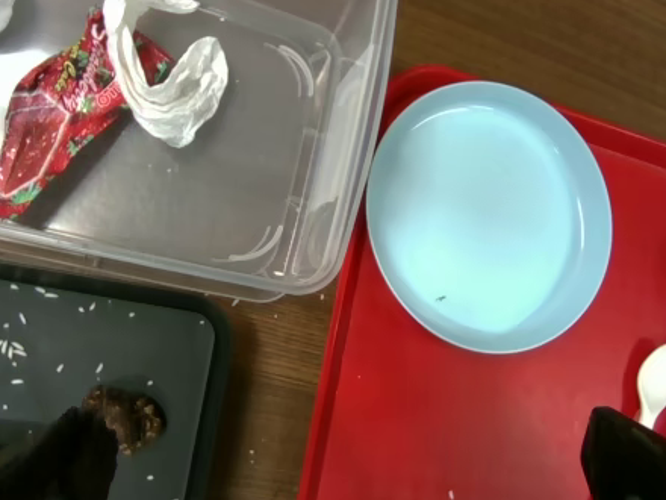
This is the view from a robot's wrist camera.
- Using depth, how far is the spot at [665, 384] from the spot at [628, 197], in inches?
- 5.7 inches
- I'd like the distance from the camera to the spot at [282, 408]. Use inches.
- 11.9 inches
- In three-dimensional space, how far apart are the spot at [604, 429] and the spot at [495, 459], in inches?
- 10.7 inches
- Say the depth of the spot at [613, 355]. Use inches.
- 14.0 inches
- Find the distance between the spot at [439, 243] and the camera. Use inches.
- 13.2 inches
